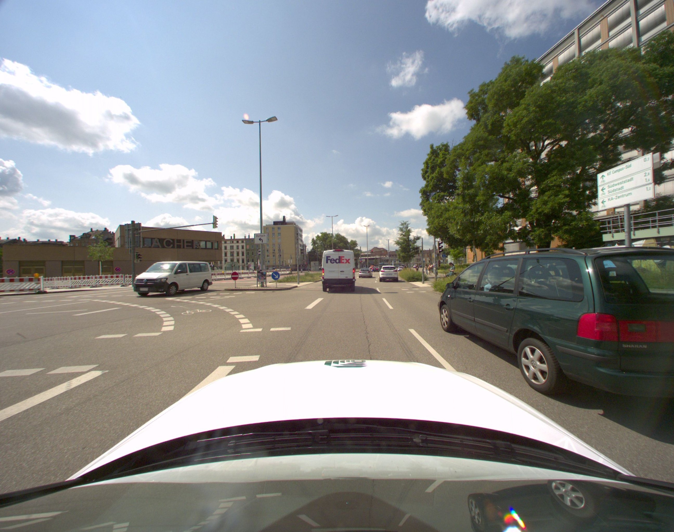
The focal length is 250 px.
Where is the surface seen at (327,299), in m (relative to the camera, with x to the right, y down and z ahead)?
(-0.67, 1.60, 11.83)

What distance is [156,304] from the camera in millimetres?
10952

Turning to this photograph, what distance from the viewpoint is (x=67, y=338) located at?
5.56 metres

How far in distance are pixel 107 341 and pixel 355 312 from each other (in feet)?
20.5

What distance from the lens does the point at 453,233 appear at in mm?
11409

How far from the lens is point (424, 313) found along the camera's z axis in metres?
8.04

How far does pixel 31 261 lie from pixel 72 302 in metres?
27.4

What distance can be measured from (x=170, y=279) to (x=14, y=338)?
8953mm

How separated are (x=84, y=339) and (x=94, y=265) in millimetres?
36089

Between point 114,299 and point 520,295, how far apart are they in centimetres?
1638

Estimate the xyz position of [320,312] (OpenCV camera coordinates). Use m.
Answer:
(-0.71, 1.60, 8.48)

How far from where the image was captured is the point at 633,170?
4529 millimetres

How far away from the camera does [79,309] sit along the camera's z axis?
31.0 ft

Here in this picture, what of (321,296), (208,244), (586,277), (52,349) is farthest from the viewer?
(208,244)

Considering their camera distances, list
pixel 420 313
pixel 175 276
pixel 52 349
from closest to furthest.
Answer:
pixel 52 349 → pixel 420 313 → pixel 175 276

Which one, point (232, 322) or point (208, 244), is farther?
point (208, 244)

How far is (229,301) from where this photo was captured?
36.6ft

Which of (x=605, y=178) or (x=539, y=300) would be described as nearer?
(x=539, y=300)

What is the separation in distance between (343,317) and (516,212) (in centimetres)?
2043

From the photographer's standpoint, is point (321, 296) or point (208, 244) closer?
point (321, 296)

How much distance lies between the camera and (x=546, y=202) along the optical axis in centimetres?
1933

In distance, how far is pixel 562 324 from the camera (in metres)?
2.64

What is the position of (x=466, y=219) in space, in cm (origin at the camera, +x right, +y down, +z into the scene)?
(538, -190, 1092)
